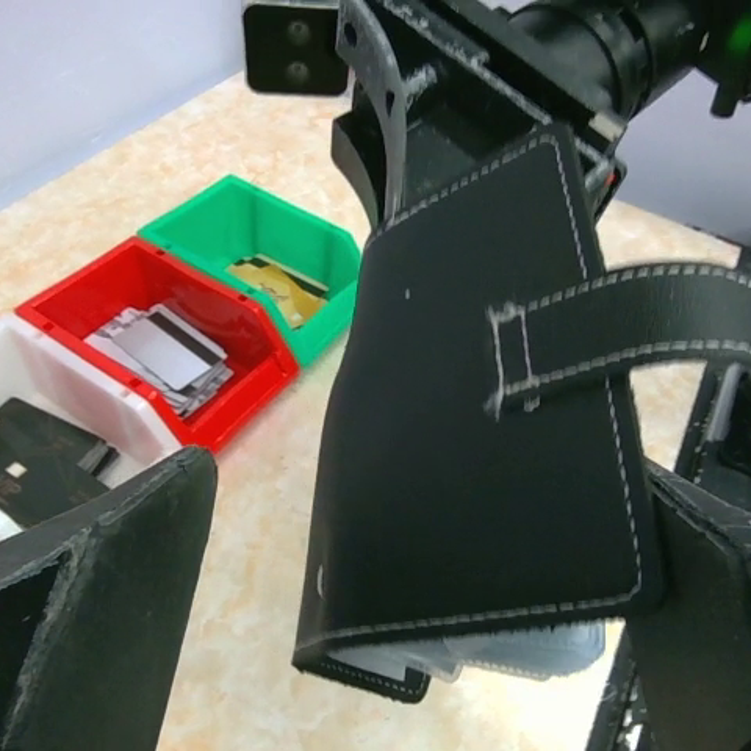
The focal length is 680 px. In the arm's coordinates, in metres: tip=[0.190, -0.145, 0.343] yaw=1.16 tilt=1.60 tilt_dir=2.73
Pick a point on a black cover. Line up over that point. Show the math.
Black cover: pixel (484, 532)
Going straight down, the gripper lands at: (405, 463)
Offset right in the picture ≈ 0.013 m
Offset up in the picture ≈ -0.025 m
Picture right, in the arm's axes = (cos(yaw), sin(yaw)) = (cos(1.16), sin(1.16)) = (0.399, 0.917)
Picture up, in the arm's axes = (-sin(yaw), cos(yaw)) = (-0.917, 0.399)
Move = offset right × picture right + offset up × picture up = 0.013 × (0.399, 0.917) + (-0.025) × (-0.917, 0.399) = (0.028, 0.002) m
Goal = tip + move = (0.190, -0.145) + (0.028, 0.002) = (0.218, -0.143) m
Distance to move = √(0.028² + 0.002²) = 0.028 m
Lined up before the move (within 0.02 m)? 0.028 ≥ 0.02, so no
